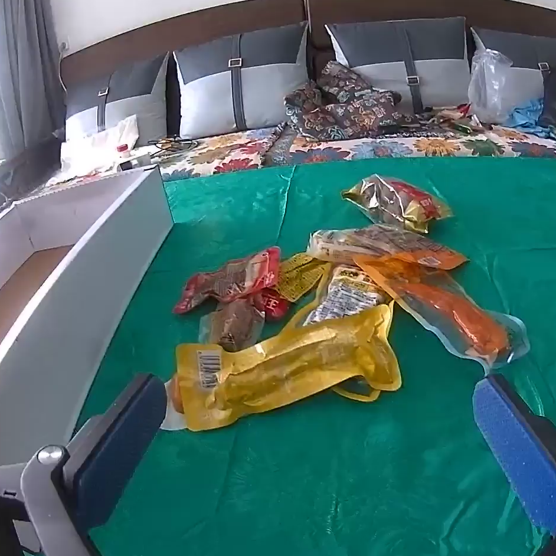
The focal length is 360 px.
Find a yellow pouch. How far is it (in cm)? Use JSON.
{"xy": [222, 386], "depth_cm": 24.6}
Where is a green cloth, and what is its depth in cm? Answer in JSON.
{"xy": [386, 506], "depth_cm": 18.9}
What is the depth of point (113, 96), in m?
1.300
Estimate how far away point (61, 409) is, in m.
0.231
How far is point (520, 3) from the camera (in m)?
1.186
